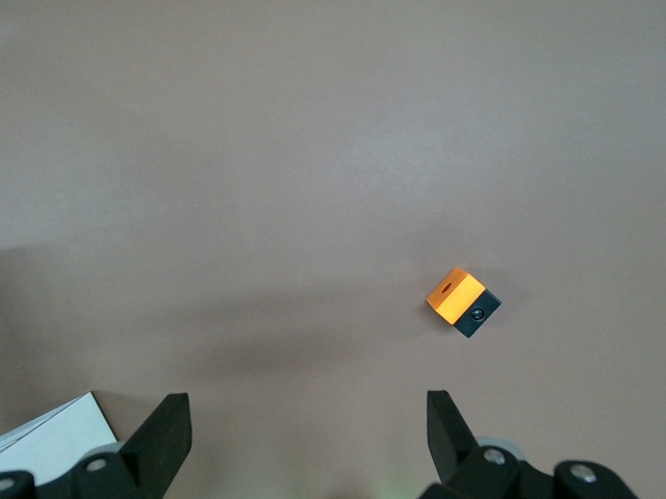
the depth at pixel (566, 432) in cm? Roughly 66.4 cm from the viewpoint.
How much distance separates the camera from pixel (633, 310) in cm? Roughly 63.8 cm.
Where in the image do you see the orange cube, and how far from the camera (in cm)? (463, 301), 57.2 cm
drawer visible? No.
